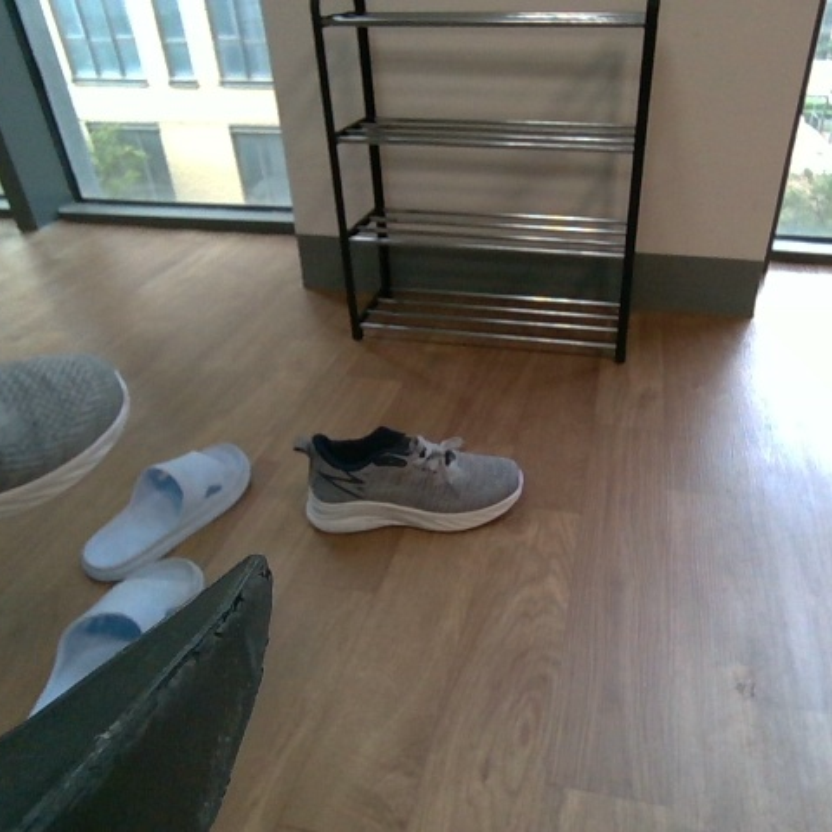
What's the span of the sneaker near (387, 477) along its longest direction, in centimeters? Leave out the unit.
26.2
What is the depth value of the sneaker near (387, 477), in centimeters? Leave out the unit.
82.9
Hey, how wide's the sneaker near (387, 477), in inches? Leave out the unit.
4.1
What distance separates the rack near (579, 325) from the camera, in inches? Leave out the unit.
53.0
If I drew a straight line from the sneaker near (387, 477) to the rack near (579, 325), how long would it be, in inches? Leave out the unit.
25.5
